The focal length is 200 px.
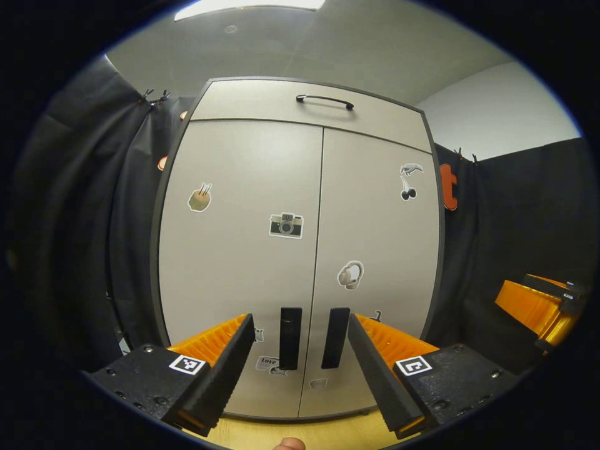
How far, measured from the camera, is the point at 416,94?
125.2 centimetres

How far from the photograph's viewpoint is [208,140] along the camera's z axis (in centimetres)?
28.0

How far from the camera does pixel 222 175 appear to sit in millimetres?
276

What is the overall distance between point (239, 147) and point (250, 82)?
20.2 cm

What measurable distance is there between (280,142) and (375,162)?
0.160 metres

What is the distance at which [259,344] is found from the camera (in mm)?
254

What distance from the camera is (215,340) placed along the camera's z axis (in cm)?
9.8

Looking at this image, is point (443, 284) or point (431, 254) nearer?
point (431, 254)

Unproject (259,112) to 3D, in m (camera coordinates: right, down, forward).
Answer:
(-0.073, -0.227, 0.297)

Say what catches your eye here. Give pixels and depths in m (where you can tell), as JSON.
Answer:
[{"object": "grey cabinet", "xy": [254, 156], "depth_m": 0.284}, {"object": "wooden tabletop", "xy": [305, 434]}, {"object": "bar handle", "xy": [325, 99], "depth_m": 0.317}]

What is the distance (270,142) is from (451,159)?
3.596 feet

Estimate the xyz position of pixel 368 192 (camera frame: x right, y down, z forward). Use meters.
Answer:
(0.106, -0.057, 0.295)

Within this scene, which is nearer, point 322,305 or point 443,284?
point 322,305

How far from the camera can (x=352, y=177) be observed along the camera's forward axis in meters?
0.296

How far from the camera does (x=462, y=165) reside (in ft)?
2.763

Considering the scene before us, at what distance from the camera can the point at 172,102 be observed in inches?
22.95

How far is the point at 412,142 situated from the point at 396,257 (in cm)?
25.8
